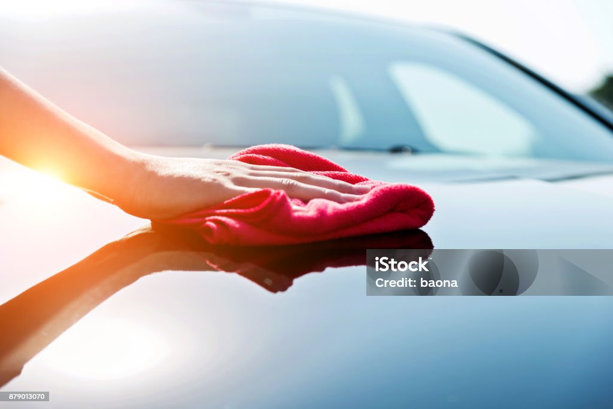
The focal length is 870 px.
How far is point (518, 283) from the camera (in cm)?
59.0
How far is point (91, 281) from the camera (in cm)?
56.3
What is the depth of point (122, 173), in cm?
67.0
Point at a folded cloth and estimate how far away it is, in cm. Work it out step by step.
Location: (308, 215)
Opposite edges: (158, 220), (433, 203)
Apparent size = sqrt((433 - 158)^2 + (220 - 203)^2) = 276 px
Physical size: about 20.0 cm
Distance from the camera = focal length * physical size / apparent size = 870 * 20.0 / 276 = 63.0 cm
